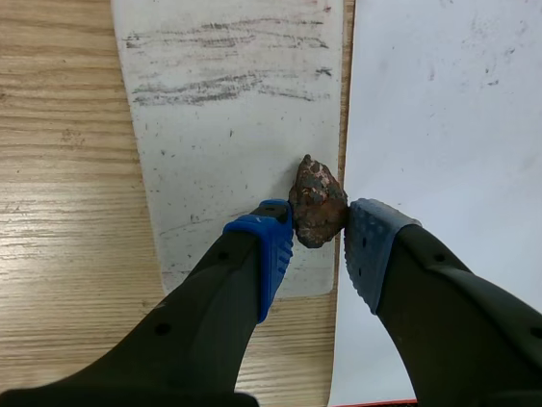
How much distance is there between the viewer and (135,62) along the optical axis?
0.337 feet

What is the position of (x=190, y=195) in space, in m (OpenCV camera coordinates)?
(-0.025, -0.002, 0.118)

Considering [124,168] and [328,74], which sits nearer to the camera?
[328,74]

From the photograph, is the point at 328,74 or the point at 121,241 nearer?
the point at 328,74

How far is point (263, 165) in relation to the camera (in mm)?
115

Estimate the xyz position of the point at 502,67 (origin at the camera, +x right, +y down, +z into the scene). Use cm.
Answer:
(7.2, -4.2, 11.6)

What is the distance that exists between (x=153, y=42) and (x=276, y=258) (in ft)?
0.23

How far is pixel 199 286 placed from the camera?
0.09m

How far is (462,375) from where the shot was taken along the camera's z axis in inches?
3.19

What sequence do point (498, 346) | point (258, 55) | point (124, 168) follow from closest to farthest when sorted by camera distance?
point (498, 346), point (258, 55), point (124, 168)

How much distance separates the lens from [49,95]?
117 mm

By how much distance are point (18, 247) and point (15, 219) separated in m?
0.01

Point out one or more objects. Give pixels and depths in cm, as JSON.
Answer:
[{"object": "white rectangular streak plate", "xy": [232, 164], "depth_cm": 11.5}, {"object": "white paper sheet", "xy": [476, 127], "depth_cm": 12.3}]

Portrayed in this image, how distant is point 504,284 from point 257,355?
11.1 centimetres

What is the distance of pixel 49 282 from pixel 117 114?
0.235 ft

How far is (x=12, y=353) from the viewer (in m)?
0.16

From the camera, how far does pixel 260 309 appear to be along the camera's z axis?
4.75 inches

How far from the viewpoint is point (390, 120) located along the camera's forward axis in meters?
0.12
